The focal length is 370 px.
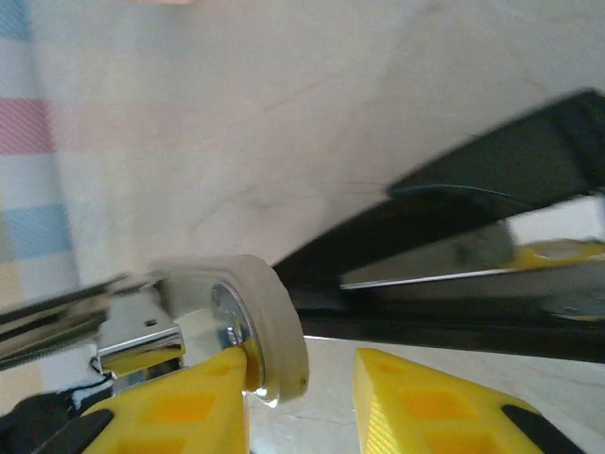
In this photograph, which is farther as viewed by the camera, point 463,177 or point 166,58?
point 166,58

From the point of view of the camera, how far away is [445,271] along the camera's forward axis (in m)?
0.127

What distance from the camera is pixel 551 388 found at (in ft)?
0.411

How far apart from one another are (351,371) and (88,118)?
409 millimetres

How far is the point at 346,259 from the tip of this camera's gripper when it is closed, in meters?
0.063

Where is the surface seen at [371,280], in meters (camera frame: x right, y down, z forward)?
(0.029, 0.021, 0.146)

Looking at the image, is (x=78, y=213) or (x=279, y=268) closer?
(x=279, y=268)

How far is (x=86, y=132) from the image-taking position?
439 millimetres

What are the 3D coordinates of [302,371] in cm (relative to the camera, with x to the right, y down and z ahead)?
(0.1, 3.3, 8.5)

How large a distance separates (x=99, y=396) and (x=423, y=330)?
1.431 ft

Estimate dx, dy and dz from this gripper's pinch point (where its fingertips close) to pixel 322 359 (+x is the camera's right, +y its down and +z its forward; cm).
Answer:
(1.2, 3.9, 11.6)

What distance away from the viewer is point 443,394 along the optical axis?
0.228ft

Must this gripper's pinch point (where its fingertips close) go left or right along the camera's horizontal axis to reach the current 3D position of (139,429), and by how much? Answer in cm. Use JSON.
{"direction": "left", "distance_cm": 2.6}

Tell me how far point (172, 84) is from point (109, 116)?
0.480ft

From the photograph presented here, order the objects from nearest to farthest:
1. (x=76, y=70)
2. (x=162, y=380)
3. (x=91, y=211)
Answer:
(x=162, y=380) < (x=76, y=70) < (x=91, y=211)

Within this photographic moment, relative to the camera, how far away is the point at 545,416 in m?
0.128

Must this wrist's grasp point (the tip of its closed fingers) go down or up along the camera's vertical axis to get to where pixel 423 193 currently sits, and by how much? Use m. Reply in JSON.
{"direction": "up", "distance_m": 0.046}

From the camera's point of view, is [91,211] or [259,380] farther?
[91,211]

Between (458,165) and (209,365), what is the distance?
86 mm

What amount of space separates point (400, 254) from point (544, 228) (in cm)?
4.4

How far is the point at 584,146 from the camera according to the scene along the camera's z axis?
87mm

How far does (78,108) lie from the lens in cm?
44.5

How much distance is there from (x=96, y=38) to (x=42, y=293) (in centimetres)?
49.5

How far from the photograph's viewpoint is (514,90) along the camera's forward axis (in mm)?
116

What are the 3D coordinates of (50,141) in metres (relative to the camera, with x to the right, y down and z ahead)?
(-0.422, -0.148, 0.628)

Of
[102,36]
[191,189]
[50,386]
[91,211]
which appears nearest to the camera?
[191,189]

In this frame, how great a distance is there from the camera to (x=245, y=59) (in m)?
0.206
